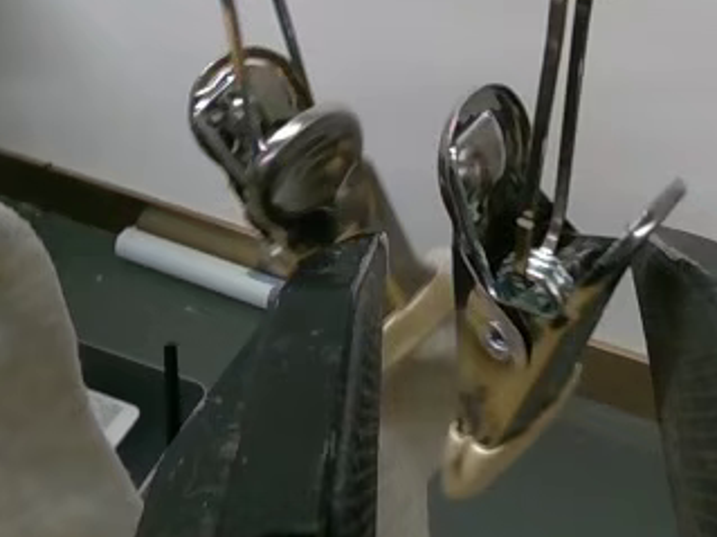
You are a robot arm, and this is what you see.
- depth reading for pixel (185, 454) (mm): 69
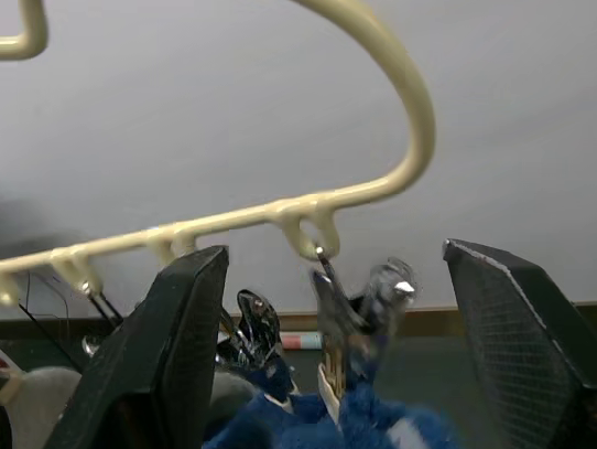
- depth reading for pixel (533, 323) (mm): 69
